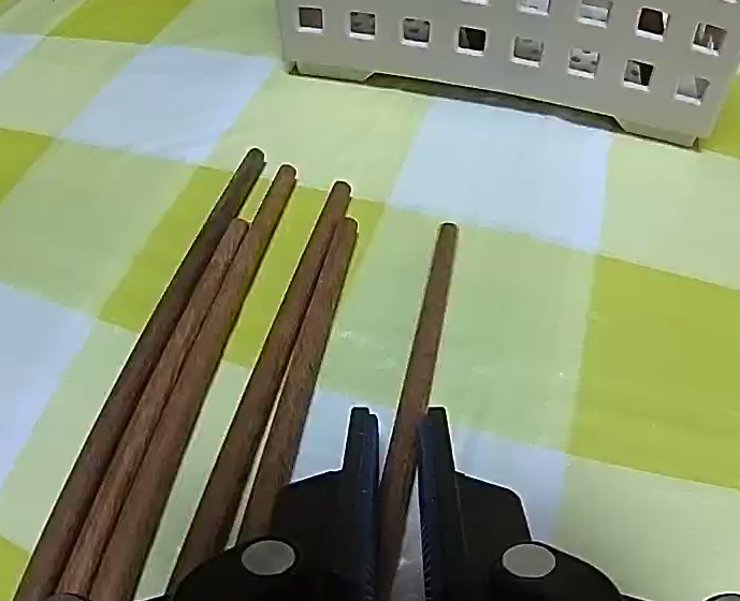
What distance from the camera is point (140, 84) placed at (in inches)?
8.49

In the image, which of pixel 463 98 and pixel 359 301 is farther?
pixel 463 98

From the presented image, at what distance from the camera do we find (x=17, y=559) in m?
0.12

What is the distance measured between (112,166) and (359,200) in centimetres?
7.8

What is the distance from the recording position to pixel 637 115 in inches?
7.36

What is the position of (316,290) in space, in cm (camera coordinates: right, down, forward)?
(-1.3, -0.2, 15.5)

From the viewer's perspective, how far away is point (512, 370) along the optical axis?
0.14 m

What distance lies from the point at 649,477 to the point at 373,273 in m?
0.08

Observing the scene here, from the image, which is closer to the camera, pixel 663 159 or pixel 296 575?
pixel 296 575

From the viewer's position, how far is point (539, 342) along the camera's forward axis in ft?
0.49

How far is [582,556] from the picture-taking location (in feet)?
0.39

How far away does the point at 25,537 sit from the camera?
12.1 centimetres

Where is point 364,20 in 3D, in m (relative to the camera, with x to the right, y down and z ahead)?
(-0.002, -0.086, 0.192)

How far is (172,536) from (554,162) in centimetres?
14.3

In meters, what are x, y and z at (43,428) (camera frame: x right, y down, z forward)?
(-0.075, 0.030, 0.137)

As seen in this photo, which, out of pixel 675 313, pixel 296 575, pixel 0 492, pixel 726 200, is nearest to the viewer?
pixel 296 575

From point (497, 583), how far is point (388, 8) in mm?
162

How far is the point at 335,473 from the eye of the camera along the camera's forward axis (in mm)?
104

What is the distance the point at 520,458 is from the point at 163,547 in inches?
2.93

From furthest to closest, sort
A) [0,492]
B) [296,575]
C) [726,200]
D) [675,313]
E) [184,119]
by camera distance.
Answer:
[184,119] → [726,200] → [675,313] → [0,492] → [296,575]

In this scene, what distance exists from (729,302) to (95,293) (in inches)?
6.46

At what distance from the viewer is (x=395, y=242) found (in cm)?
16.9
